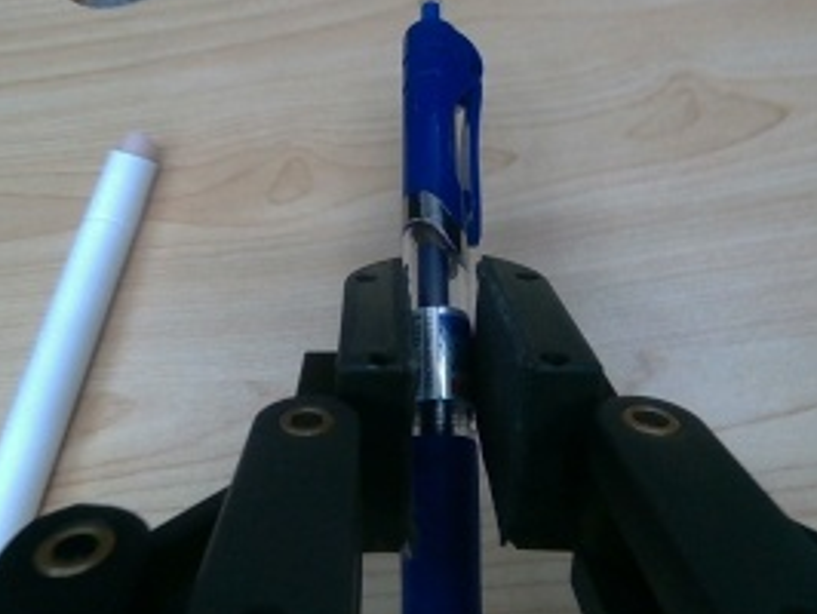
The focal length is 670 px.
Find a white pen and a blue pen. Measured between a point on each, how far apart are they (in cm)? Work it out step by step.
White pen: at (13, 480), depth: about 14.0 cm
Blue pen: at (440, 56), depth: about 13.9 cm
Gap across the image: about 12.7 cm
Depth gap = 14.0 - 13.9 = 0.1 cm
Distance = sqrt(gap across the image^2 + depth gap^2) = sqrt(12.7^2 + 0.1^2) = 12.7 cm
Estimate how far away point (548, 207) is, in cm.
16.1
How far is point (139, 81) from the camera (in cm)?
20.4
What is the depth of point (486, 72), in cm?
18.4
